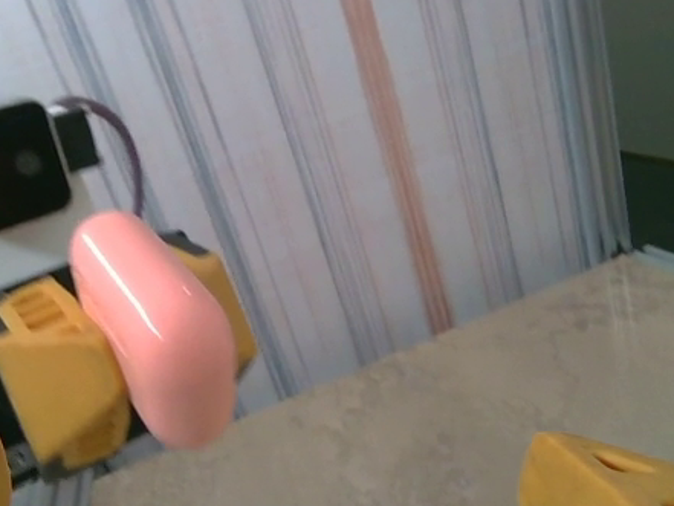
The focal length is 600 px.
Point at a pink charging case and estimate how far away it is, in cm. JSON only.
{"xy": [165, 327], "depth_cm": 12.1}
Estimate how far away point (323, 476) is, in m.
0.58
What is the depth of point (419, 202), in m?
0.76
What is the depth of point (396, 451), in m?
0.58
